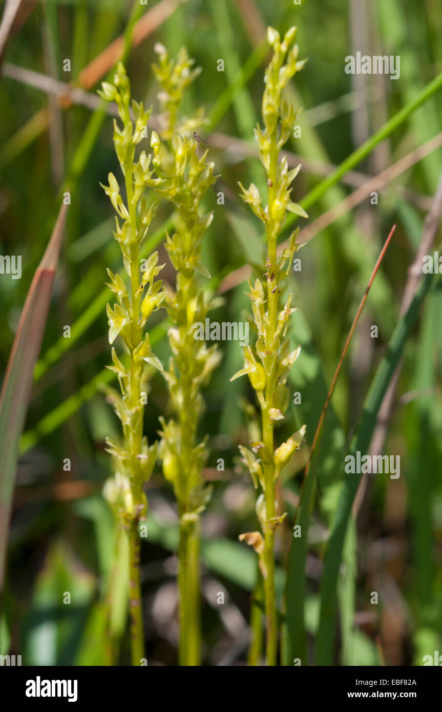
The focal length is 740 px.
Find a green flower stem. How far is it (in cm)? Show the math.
Position in the image: (133, 336)
Edge pixels: (120, 63), (137, 665)
Span in the image = √((137 − 120)² + (665 − 63)²) = 602 px
True span ≈ 6.2 cm
Depth = focal length × true span ÷ span in the image = 740 × 6.2 ÷ 602 = 7.6 cm
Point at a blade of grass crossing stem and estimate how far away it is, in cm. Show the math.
Position in the image: (353, 480)
Edge pixels: (316, 662), (427, 275)
Span in the image = √((427 − 316)² + (662 − 275)²) = 403 px
True span ≈ 4.8 cm
Depth = focal length × true span ÷ span in the image = 740 × 4.8 ÷ 403 = 8.8 cm
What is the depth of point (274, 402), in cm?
7.8
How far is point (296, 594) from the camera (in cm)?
8.6
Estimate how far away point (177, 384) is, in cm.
8.5
